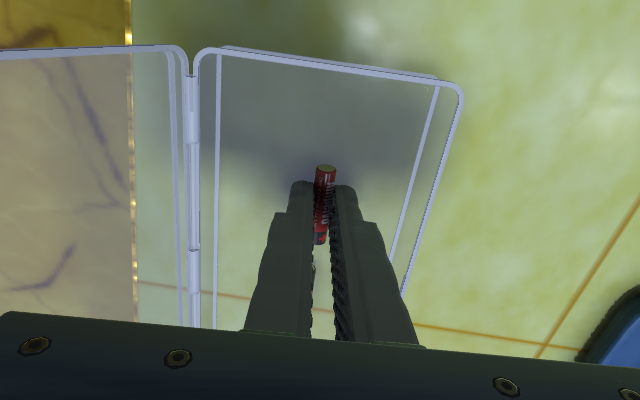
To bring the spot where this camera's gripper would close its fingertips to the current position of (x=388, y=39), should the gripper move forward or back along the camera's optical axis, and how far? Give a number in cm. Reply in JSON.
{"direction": "back", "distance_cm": 2.8}

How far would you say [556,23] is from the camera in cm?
17.7

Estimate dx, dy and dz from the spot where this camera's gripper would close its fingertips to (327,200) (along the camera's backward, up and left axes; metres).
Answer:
(0.009, 0.002, -0.003)

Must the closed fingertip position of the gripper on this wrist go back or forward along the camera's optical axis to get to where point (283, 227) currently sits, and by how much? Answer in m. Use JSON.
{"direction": "back", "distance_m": 0.061}

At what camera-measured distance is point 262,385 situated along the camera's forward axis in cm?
6.5

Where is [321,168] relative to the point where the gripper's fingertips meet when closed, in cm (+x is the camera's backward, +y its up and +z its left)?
(1.4, 1.8, 0.0)

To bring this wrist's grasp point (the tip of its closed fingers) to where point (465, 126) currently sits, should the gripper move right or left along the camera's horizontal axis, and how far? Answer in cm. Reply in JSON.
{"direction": "right", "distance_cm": 7.3}

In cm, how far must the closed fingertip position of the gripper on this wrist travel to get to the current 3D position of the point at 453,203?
7.5

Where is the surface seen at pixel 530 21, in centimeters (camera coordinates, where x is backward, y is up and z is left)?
(-17.6, 8.0, -9.4)

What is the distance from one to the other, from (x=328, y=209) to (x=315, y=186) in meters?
0.014

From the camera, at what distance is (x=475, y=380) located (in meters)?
0.072

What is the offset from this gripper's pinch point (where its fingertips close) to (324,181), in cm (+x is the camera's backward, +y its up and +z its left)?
(1.4, 1.1, -0.2)

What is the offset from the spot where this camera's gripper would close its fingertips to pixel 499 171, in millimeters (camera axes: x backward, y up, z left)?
(-2, 17, -95)

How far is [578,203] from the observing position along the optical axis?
21.9 centimetres

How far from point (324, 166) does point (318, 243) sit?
4.3 centimetres

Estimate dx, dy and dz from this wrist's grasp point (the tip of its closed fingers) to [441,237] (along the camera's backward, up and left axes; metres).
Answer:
(-0.022, -0.020, -0.070)

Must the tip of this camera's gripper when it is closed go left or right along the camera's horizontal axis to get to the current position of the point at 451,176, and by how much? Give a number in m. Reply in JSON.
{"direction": "right", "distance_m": 0.070}

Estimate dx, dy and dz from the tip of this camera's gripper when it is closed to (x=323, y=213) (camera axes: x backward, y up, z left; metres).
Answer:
(0.005, -0.005, -0.001)

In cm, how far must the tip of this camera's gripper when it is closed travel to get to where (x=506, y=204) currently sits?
10.4
